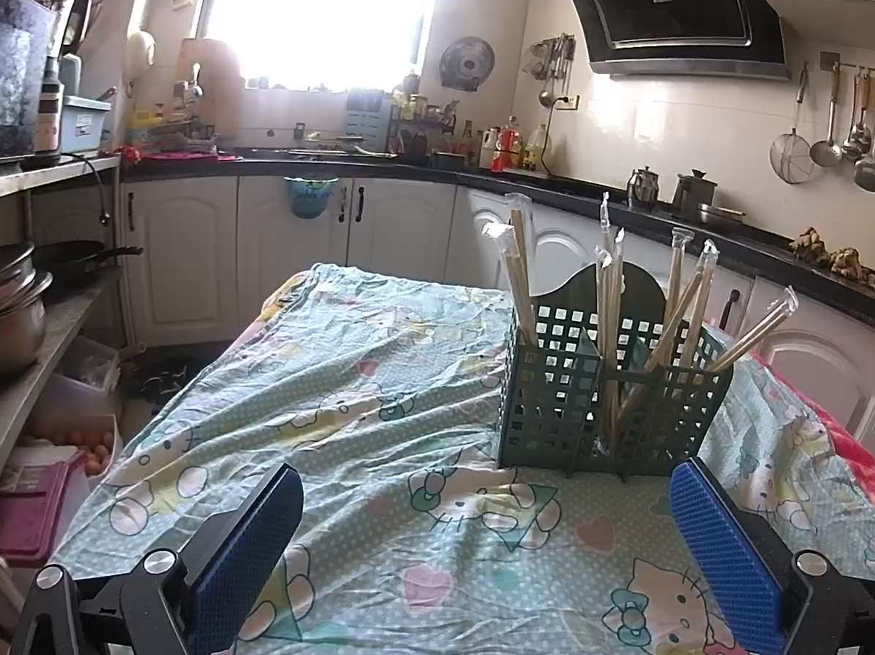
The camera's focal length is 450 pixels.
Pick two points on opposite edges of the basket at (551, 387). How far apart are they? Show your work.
Actual size ≈ 17.5 cm
Edge pixels: (607, 472), (629, 263)
Size in the image = √((629 - 607)² + (472 - 263)²) = 210 px
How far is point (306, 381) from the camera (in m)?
0.404
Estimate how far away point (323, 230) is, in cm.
148.1
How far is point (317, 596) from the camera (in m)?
0.210
